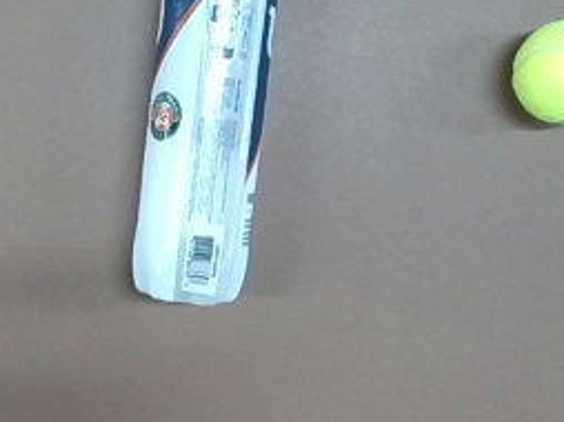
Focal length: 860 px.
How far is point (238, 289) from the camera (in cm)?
56.2
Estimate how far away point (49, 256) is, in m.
0.607
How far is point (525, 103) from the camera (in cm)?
56.2
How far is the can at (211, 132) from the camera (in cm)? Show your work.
Physical size ≈ 7.1 cm
Edge pixels: (146, 125), (261, 138)
Size in the image = √((261 - 146)² + (138 - 125)²) = 116 px
Depth = focal length · physical size / size in the image = 860 · 7.1 / 116 = 52.6 cm
